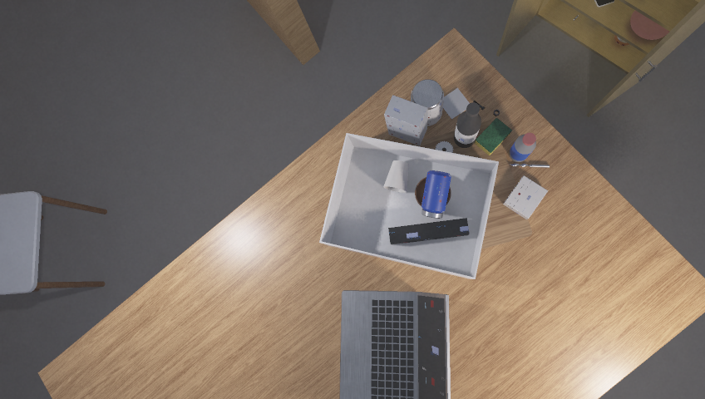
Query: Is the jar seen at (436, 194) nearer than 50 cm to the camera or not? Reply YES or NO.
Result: NO
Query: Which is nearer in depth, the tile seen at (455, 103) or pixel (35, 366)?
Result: tile seen at (455, 103)
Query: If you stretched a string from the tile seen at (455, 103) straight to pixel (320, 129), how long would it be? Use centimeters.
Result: 113
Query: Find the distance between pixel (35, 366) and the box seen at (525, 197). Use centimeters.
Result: 254
